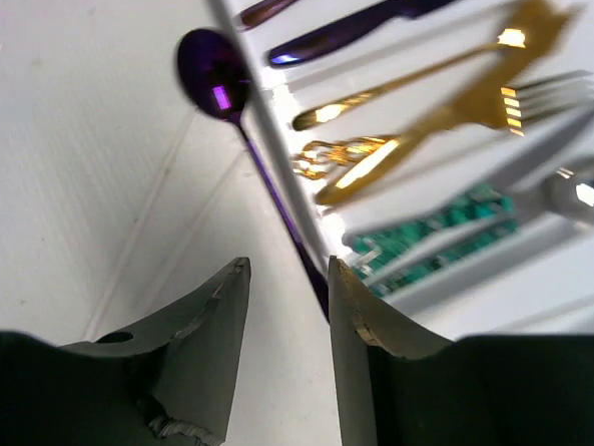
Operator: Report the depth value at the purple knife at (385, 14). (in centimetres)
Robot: 25.5 cm
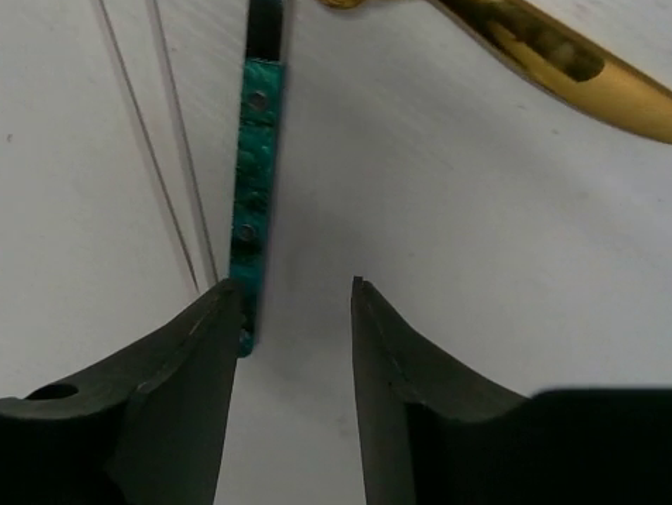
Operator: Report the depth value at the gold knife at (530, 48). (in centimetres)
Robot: 15.6 cm
